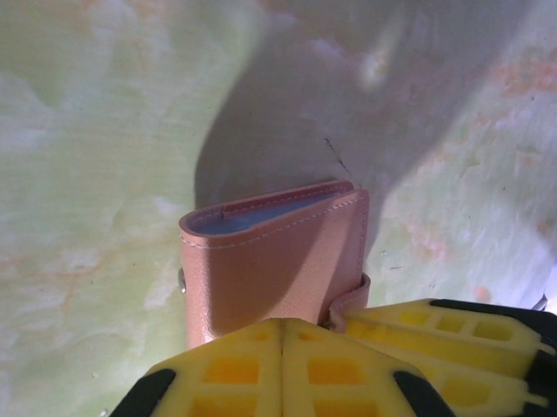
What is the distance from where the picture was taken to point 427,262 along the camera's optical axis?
21.6cm

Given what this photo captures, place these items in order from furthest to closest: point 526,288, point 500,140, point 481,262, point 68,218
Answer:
point 526,288
point 481,262
point 500,140
point 68,218

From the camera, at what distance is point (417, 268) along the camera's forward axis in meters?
0.21

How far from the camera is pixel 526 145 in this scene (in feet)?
0.93

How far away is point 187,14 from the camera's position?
0.273ft

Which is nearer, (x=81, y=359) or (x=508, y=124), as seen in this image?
(x=81, y=359)

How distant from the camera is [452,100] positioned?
181 millimetres

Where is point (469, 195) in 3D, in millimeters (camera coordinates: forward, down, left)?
(231, -8, -130)

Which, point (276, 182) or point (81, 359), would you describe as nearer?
point (81, 359)

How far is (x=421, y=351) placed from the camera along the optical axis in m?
0.10

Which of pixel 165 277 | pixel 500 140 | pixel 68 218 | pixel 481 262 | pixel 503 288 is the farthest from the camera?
pixel 503 288

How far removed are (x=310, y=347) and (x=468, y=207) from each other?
20.8 centimetres

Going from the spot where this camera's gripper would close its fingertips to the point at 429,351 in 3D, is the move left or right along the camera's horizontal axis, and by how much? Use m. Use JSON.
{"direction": "right", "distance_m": 0.045}

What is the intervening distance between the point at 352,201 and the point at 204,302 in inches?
2.43

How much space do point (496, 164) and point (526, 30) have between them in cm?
8.8

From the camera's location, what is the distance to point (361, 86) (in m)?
0.13

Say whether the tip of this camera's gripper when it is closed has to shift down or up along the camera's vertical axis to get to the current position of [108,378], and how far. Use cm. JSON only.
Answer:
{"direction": "down", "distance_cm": 1.8}

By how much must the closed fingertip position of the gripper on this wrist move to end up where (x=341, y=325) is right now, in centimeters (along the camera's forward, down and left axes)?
(2.7, 1.2, -2.2)

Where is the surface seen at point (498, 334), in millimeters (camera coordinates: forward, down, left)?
(102, 38, -66)

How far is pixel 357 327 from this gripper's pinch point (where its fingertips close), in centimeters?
3.9

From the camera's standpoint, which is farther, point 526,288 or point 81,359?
point 526,288

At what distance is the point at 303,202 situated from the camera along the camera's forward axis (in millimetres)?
115

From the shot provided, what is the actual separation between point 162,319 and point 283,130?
7.0 centimetres

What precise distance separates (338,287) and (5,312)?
0.10m

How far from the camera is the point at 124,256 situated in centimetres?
8.9

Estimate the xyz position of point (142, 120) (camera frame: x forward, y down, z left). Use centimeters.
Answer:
(8.3, -2.1, 3.3)

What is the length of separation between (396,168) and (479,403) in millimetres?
105
